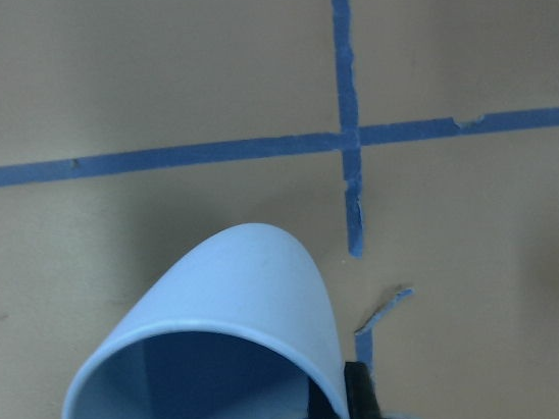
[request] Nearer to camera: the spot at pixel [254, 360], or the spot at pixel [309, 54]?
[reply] spot at pixel [254, 360]
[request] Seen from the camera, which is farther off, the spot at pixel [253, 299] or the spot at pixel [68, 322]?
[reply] spot at pixel [68, 322]
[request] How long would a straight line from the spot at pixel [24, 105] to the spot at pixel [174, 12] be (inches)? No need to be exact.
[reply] 3
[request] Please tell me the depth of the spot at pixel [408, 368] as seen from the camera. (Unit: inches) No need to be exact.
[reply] 10
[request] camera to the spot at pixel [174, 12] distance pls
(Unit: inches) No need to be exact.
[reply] 9
